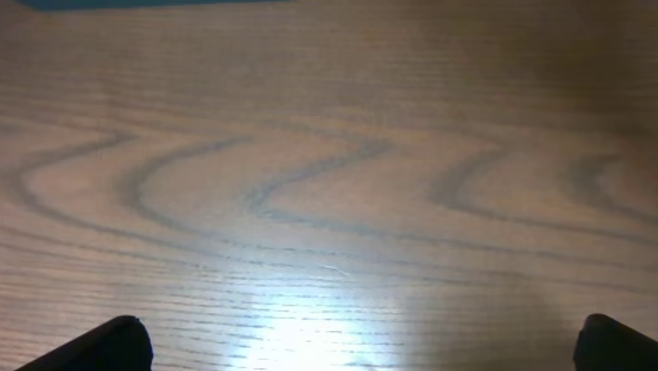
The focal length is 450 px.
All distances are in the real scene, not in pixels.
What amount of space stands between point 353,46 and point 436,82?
6.5cm

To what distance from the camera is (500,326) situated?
0.307 metres

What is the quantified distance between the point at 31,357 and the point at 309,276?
22.7 cm

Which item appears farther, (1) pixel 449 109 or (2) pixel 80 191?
(2) pixel 80 191

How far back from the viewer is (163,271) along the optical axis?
0.342 metres

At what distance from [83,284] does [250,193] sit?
14.8 cm

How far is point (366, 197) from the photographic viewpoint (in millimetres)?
322

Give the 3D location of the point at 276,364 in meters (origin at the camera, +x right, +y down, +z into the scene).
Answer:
(-0.038, 0.131, 0.329)

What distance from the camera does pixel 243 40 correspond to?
13.23 inches

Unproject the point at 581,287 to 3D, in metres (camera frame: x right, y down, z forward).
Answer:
(0.176, 0.071, 0.300)

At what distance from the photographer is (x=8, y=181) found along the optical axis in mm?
360

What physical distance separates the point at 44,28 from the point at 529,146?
0.376 meters

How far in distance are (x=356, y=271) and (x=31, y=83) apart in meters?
0.290

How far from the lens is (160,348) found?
0.341 meters

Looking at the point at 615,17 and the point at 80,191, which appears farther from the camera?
the point at 80,191

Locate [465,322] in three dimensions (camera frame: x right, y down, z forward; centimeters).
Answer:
(9.7, 9.7, 31.1)

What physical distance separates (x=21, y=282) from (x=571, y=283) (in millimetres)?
410

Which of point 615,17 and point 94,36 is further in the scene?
point 94,36

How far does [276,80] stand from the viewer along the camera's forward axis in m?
0.332

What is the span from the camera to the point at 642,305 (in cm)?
29.4

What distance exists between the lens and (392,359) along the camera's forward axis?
12.50 inches
